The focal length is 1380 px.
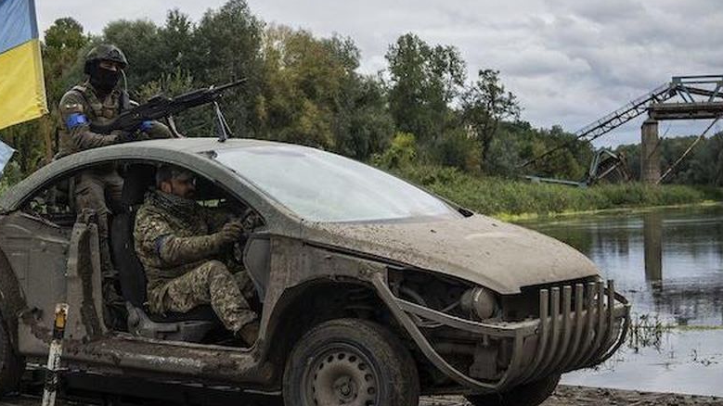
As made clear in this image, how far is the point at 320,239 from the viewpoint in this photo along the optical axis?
7.87 metres

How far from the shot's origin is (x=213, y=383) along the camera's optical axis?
8306mm

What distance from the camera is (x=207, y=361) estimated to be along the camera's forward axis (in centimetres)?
820

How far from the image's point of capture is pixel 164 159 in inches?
346

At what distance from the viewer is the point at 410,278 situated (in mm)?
7820

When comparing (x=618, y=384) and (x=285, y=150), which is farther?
(x=618, y=384)

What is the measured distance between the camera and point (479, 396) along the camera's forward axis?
9222mm

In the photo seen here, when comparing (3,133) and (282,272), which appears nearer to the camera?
(282,272)

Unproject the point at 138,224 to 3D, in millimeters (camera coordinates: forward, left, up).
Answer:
(8716, 1416, -137)

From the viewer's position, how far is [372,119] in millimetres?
76098

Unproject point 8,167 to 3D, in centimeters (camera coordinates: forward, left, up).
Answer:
(4969, 1286, 133)

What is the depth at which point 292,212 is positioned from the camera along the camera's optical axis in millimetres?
8110

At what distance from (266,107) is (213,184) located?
2374 inches

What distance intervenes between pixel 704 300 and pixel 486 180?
51.8 metres

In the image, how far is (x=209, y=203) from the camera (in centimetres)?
982

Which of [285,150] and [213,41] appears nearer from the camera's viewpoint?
[285,150]

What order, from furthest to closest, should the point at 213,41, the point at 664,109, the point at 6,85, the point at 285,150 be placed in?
the point at 664,109
the point at 213,41
the point at 6,85
the point at 285,150

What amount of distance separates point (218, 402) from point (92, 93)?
8.79 feet

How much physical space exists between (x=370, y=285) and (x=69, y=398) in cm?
350

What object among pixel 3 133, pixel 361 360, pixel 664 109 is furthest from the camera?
pixel 664 109

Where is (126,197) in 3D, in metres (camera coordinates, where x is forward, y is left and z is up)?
(9.10, 1.56, 0.04)

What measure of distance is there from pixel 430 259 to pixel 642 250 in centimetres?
3206

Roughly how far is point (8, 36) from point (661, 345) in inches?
399
